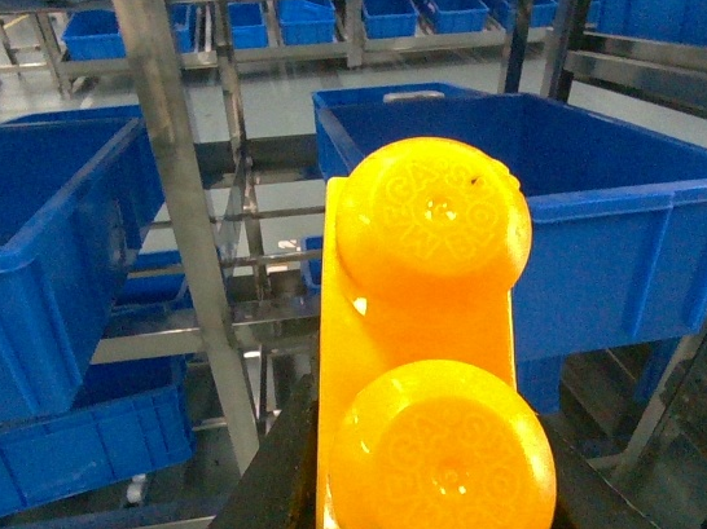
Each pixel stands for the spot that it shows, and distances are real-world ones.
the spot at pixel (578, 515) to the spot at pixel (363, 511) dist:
27 mm.
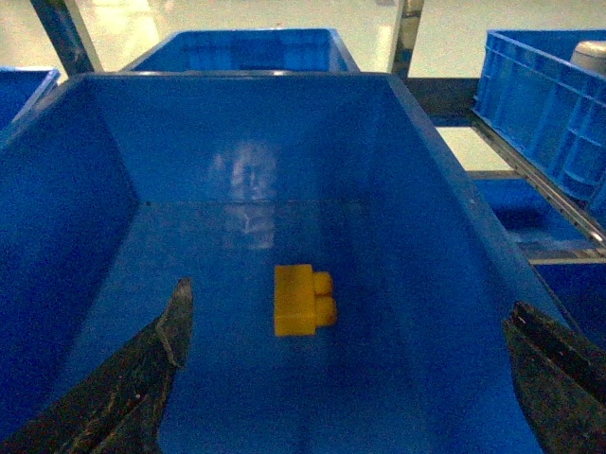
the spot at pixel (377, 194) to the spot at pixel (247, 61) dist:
521 mm.
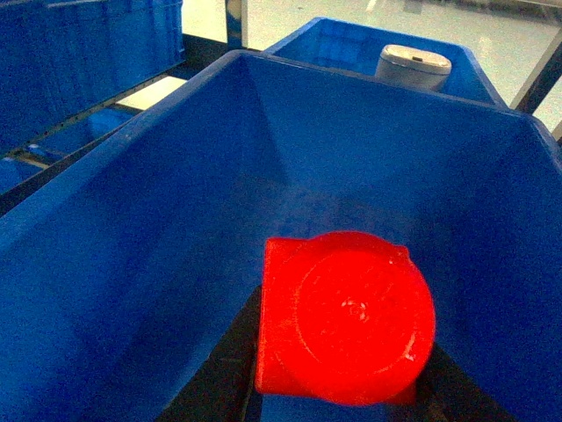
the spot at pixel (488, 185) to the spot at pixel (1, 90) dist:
629 mm.
